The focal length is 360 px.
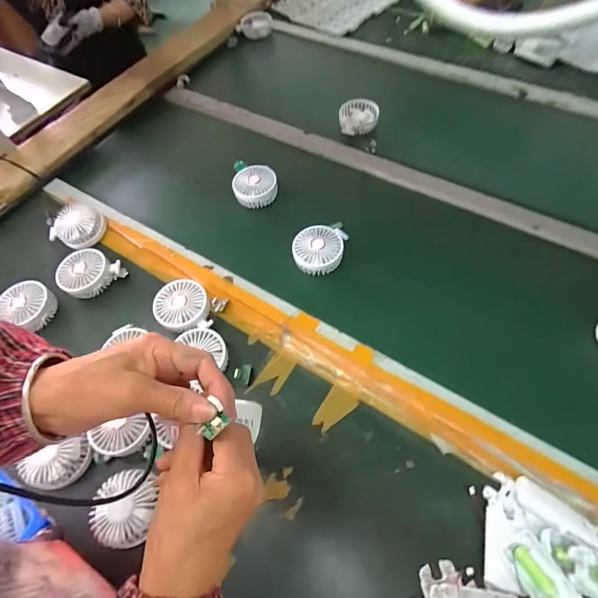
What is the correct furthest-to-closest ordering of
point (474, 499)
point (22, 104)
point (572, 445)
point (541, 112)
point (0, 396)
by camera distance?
point (22, 104) > point (541, 112) > point (572, 445) > point (474, 499) > point (0, 396)

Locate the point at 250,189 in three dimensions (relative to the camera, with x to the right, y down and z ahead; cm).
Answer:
(-9.7, -21.8, 71.6)

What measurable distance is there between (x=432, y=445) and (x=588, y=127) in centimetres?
74.6

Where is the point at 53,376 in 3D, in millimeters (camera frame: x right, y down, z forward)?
(-165, 52, 242)

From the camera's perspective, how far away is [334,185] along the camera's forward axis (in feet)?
2.73

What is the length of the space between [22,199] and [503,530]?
1.05 meters

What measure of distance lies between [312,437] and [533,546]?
0.934ft

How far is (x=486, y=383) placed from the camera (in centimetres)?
57.5

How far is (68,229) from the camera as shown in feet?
2.30

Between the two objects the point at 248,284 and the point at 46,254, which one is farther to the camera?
the point at 46,254

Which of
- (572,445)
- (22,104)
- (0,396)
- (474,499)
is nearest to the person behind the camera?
(0,396)

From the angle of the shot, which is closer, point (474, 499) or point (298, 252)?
point (474, 499)

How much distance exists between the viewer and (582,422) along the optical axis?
0.53m

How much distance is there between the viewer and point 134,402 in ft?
0.82

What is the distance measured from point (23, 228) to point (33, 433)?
2.396ft

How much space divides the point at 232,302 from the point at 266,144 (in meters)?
0.43

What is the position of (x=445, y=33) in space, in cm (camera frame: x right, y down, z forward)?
(35.7, -64.5, 87.3)

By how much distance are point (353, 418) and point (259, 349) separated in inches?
7.39

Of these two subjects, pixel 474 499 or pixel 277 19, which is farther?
pixel 277 19

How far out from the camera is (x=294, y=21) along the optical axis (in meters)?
0.96

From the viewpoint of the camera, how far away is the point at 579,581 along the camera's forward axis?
396 millimetres

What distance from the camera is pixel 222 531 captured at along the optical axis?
224 mm

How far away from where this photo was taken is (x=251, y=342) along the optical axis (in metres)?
0.60
